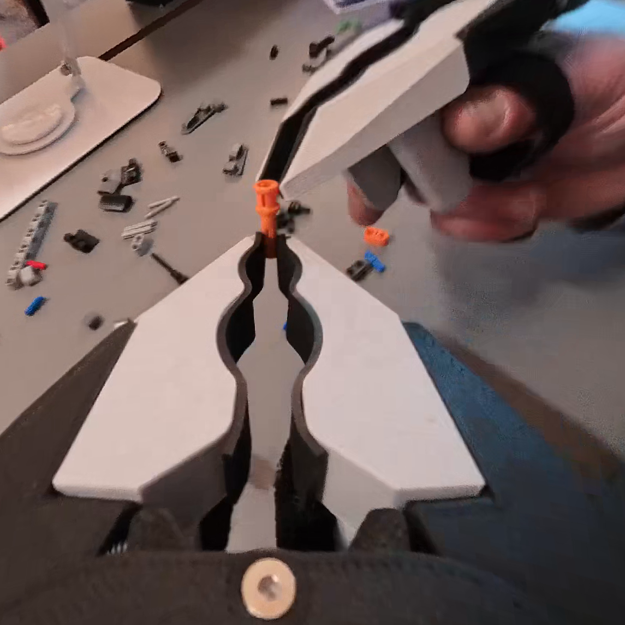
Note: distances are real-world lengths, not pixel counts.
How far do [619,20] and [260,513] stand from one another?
47.1 cm

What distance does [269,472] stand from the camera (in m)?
0.224

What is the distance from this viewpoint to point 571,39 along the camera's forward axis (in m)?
0.166

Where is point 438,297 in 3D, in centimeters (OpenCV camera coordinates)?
(7.1, -0.9, 26.4)

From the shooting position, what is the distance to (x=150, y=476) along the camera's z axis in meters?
0.064

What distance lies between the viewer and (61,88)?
0.430 metres

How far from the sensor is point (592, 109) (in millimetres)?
172

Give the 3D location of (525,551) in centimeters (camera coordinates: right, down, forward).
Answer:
(2.7, 3.0, 6.1)

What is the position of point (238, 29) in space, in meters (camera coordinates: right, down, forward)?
(-0.084, -0.313, 0.460)

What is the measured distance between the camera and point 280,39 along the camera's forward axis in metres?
0.436

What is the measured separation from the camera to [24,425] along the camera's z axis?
0.070 metres

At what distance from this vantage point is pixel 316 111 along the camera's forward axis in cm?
12.6

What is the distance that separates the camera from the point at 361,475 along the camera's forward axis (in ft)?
0.222

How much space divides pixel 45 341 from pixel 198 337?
0.243 meters
